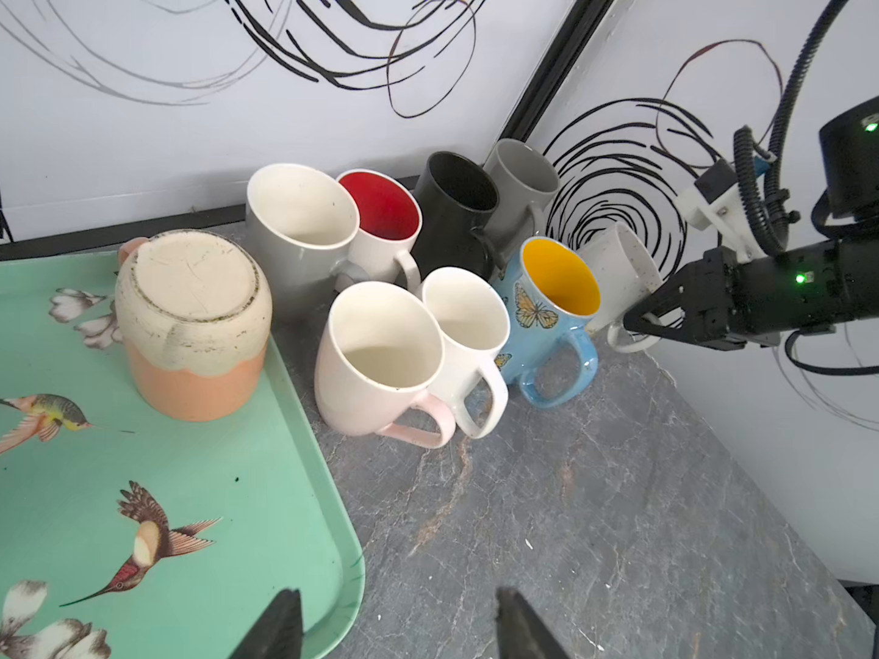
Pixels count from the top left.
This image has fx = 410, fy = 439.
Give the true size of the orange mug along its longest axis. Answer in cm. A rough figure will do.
12 cm

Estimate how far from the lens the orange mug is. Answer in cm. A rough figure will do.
24 cm

